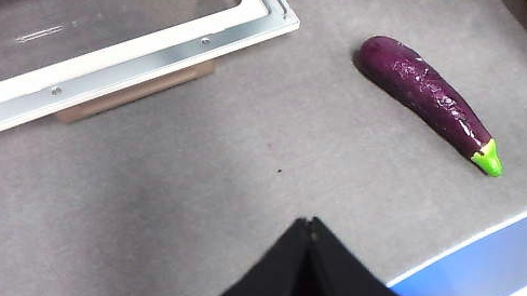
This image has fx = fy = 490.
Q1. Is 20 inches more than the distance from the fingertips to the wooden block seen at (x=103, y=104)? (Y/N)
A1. Y

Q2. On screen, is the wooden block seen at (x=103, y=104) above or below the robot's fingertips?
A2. above

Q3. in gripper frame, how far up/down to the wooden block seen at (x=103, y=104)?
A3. 2.0 inches down

